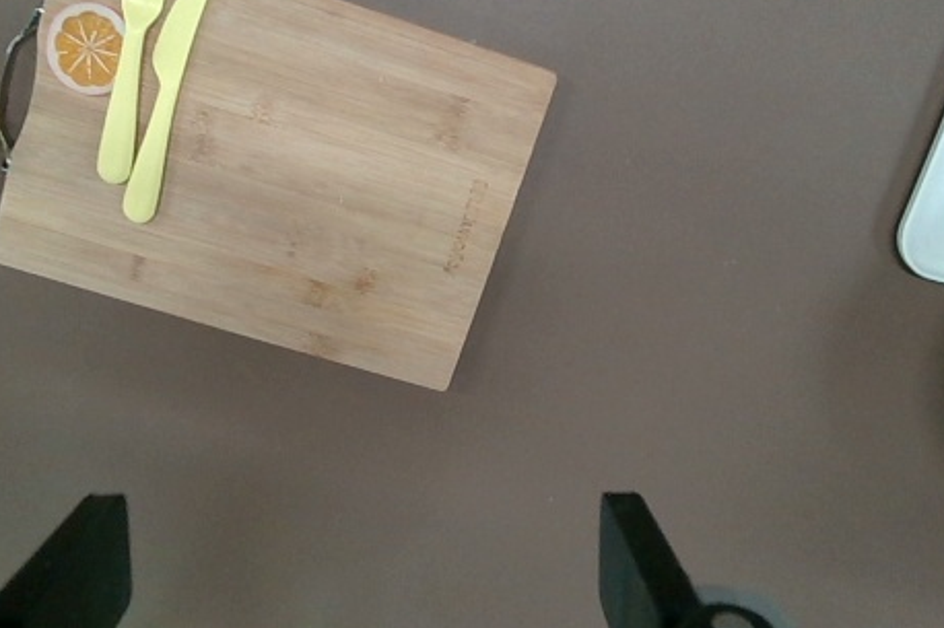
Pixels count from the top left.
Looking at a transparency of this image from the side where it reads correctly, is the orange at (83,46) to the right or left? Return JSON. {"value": "left"}
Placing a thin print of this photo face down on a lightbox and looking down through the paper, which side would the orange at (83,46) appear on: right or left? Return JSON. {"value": "right"}
